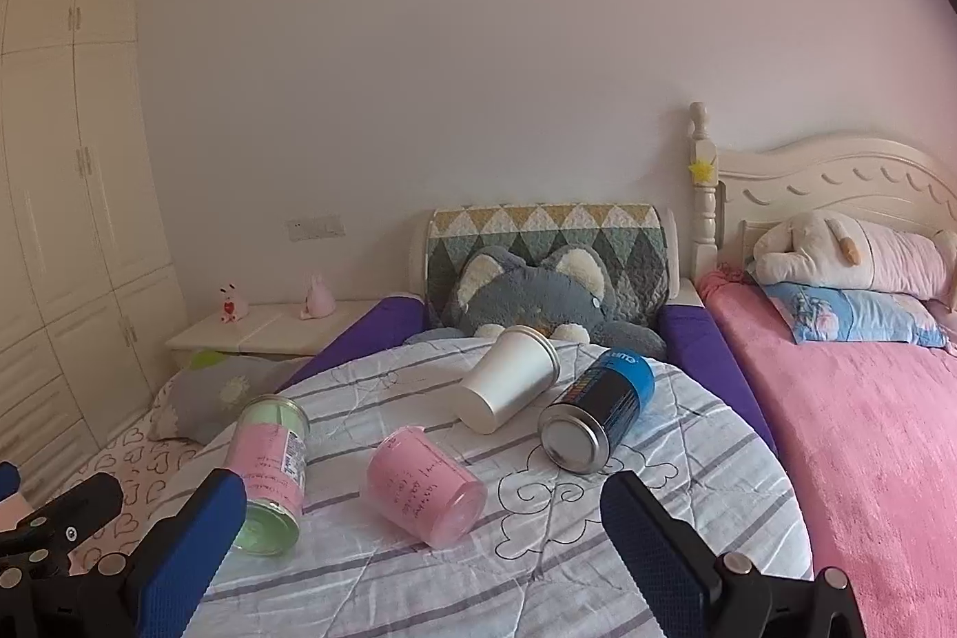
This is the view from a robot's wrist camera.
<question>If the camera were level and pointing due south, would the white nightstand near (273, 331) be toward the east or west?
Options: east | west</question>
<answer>east</answer>
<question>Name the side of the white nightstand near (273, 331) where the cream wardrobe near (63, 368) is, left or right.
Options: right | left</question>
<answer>left</answer>
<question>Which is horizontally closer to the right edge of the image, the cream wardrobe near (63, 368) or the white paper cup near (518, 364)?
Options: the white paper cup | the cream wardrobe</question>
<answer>the white paper cup</answer>
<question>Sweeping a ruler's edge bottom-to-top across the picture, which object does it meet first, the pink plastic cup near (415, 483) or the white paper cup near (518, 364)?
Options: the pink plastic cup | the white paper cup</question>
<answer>the pink plastic cup</answer>
